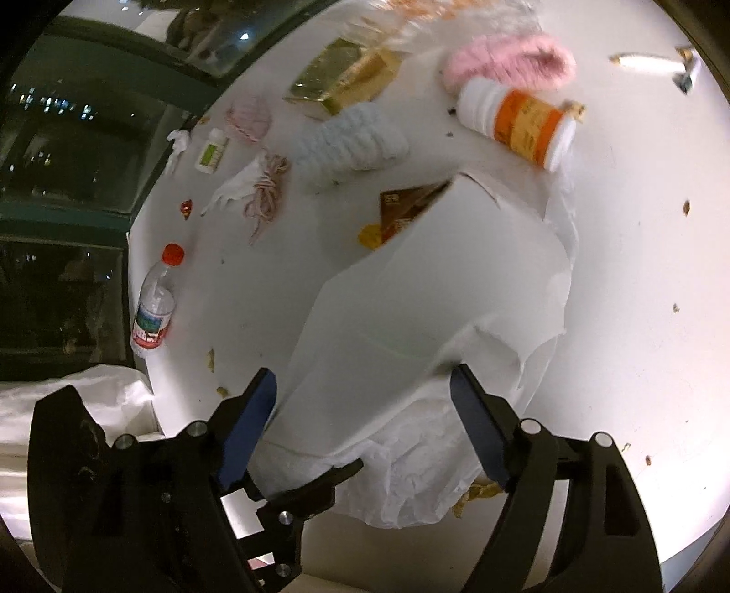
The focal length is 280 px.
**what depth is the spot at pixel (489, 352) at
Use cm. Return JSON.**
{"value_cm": 11.2}

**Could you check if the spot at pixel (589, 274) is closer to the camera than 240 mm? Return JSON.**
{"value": true}

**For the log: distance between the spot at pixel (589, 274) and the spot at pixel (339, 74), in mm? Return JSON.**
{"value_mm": 238}

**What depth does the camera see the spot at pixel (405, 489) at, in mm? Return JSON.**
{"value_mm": 132}

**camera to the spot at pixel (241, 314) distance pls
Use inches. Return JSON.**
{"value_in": 10.9}

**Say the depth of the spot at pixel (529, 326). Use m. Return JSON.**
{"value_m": 0.109}

